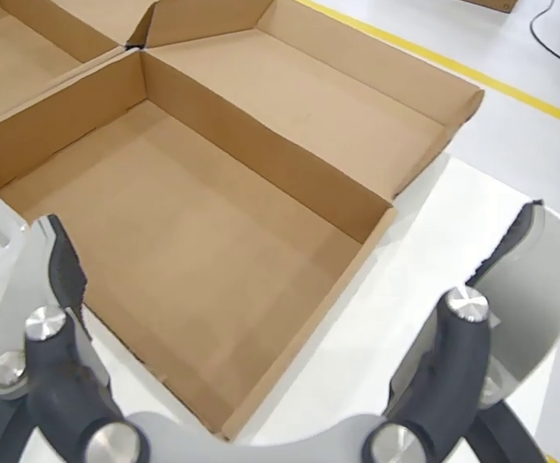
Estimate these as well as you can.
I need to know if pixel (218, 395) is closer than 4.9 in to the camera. no
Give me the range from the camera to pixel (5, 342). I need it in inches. 3.3 in
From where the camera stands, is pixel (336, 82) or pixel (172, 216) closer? pixel (172, 216)
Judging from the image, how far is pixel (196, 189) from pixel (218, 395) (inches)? 7.6 in
